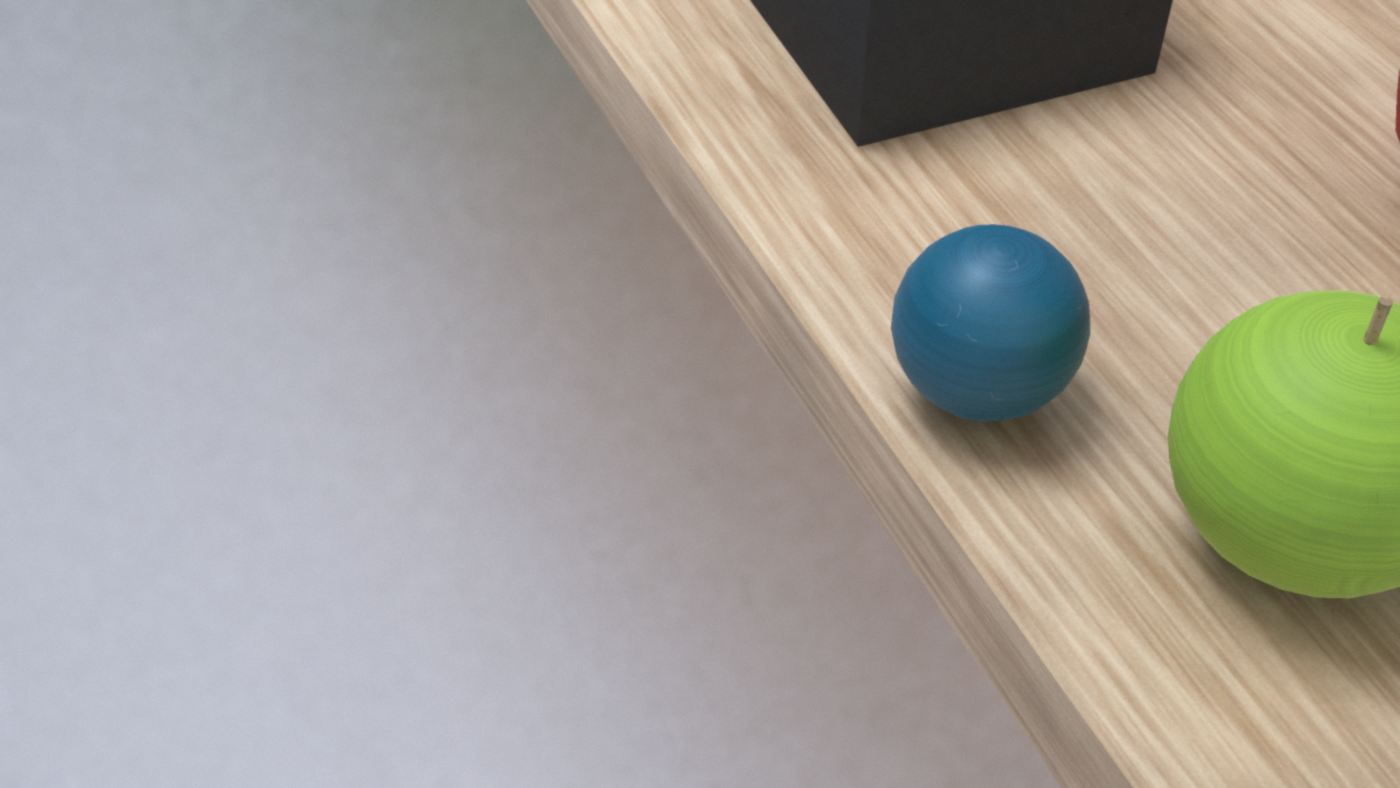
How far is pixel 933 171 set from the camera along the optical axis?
44.0 cm

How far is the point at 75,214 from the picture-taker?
1.376 meters

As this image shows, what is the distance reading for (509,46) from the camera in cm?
154.0

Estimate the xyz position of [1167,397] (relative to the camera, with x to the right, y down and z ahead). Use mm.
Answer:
(106, 1, 385)

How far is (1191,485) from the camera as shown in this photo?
331 millimetres

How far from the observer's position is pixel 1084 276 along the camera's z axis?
0.413m

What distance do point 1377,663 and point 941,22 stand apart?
18.8 cm

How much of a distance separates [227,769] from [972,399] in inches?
30.69

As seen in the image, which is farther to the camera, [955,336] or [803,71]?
[803,71]

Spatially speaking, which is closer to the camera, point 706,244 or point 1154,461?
point 1154,461

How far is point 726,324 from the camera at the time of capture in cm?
129.0

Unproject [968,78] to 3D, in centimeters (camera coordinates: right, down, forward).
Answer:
(7.0, -8.2, 44.4)

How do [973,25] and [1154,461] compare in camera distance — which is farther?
[973,25]

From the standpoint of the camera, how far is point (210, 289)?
1.315 metres

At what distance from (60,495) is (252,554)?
15.0 cm

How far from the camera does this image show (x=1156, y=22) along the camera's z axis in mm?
456

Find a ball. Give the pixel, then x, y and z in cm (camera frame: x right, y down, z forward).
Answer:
(991,322), at (6.0, -1.5, 34.9)

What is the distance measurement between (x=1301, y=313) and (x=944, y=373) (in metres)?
0.072
